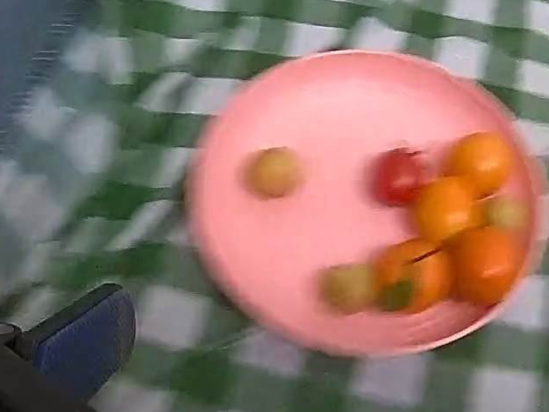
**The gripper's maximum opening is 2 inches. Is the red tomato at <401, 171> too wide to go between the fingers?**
No

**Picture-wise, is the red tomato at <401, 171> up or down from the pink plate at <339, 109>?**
Down

